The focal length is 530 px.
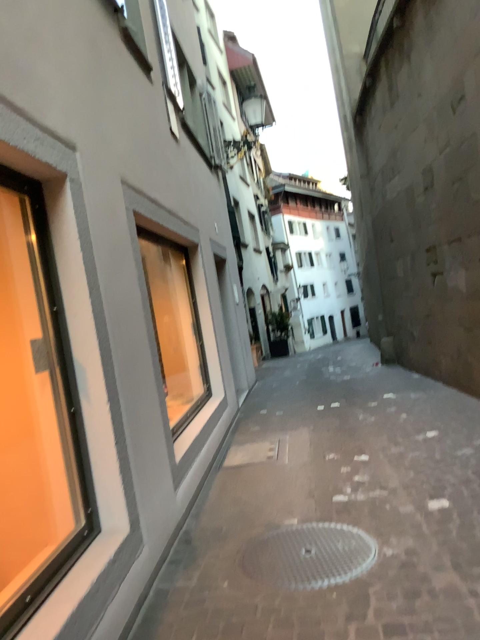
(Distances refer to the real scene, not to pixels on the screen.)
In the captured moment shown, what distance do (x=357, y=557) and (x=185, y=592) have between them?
0.84 meters

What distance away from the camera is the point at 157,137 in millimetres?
4520

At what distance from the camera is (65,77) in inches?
101

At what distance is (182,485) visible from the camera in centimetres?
349

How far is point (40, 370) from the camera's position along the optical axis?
2512mm

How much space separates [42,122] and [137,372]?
1.32 m

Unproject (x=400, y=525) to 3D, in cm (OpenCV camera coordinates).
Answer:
(86, 114, 284)

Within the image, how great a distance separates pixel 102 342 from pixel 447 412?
11.5 feet

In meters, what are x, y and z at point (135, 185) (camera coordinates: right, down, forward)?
(-0.70, -0.86, 3.56)

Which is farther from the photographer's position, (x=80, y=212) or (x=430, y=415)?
(x=430, y=415)

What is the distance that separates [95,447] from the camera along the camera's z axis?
2.52 metres

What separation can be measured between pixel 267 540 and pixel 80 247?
1.84 m

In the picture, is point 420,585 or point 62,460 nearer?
point 420,585

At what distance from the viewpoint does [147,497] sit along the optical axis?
2744mm

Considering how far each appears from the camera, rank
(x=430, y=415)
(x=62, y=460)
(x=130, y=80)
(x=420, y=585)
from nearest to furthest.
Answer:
(x=420, y=585) < (x=62, y=460) < (x=130, y=80) < (x=430, y=415)

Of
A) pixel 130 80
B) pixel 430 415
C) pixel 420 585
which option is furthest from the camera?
pixel 430 415

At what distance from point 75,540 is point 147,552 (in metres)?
0.46

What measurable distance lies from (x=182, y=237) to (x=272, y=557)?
2951mm

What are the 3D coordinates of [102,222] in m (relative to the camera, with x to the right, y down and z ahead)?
(-0.72, -0.48, 2.81)

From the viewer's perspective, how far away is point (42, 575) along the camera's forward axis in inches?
77.9

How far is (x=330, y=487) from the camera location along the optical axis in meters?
3.56

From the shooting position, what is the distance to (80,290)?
8.23 ft
